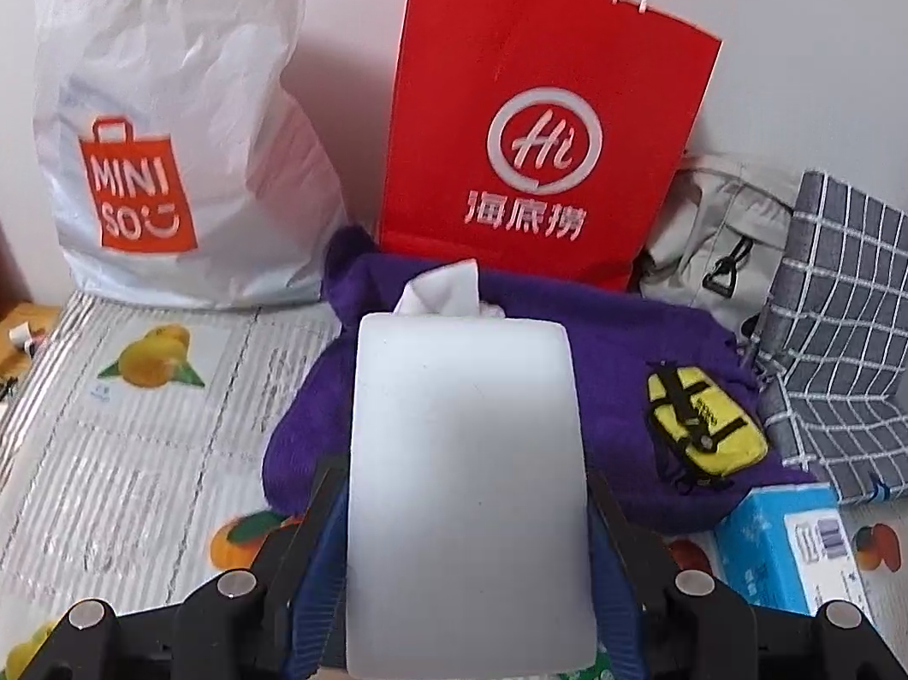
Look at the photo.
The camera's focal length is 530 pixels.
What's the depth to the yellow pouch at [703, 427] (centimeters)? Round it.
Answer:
37 centimeters
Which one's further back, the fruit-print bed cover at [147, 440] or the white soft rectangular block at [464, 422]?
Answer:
the fruit-print bed cover
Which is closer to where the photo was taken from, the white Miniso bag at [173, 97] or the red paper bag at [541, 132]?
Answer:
the white Miniso bag
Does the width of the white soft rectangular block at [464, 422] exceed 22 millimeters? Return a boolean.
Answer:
true
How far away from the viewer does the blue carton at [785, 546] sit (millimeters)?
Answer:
272 millimeters
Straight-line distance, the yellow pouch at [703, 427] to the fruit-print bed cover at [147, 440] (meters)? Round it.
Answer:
0.40 meters
